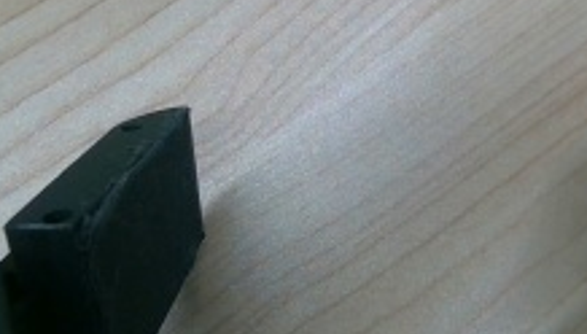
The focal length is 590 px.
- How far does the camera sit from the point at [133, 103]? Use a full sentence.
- Looking through the camera, the point at [133, 103] is about 11.9 centimetres away.
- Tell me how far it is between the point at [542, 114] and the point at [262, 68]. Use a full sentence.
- The 3D distance between the point at [542, 114] and the point at [262, 68] comes to 5.6 centimetres.
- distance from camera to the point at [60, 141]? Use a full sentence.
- The range from the camera to the point at [60, 141] is 11.8 centimetres.
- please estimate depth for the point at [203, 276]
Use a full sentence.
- The point at [203, 276] sits 10.4 centimetres from the camera.
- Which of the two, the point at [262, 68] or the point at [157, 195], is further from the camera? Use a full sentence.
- From the camera's viewpoint, the farther of the point at [262, 68] and the point at [157, 195] is the point at [262, 68].
